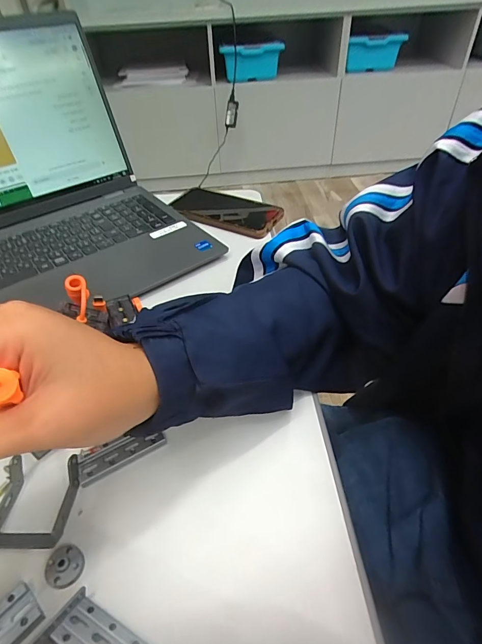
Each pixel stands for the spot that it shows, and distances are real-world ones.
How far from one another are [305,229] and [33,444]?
267 mm

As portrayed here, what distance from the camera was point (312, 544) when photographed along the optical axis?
0.24 metres

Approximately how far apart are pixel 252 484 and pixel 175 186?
1.92m

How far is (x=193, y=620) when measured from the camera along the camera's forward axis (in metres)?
0.21

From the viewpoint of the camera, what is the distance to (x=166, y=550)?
23.7 centimetres

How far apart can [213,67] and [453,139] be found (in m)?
2.13

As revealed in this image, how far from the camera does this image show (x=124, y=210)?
531 mm

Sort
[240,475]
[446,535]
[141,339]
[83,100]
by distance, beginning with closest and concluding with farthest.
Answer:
[141,339] < [240,475] < [446,535] < [83,100]

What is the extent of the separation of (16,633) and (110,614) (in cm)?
4.9

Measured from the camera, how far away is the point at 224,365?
228 millimetres

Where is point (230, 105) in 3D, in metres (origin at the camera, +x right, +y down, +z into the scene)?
(-0.045, -0.938, 1.644)

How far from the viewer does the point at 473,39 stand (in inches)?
69.66

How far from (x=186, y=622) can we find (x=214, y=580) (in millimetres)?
25

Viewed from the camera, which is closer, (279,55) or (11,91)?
(11,91)

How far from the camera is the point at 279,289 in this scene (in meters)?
0.30

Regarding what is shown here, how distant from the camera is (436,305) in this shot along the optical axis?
27.1 centimetres

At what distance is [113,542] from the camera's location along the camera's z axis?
0.788ft

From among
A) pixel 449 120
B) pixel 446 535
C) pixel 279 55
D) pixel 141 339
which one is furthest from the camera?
pixel 449 120

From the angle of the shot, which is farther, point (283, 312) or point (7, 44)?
point (7, 44)

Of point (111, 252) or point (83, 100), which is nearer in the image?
point (111, 252)

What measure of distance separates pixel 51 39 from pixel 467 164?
1.720ft

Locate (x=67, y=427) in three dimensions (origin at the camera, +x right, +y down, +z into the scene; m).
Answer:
(-0.076, 0.046, 0.166)

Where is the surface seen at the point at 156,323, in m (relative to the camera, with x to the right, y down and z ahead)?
(-0.050, 0.001, 0.225)
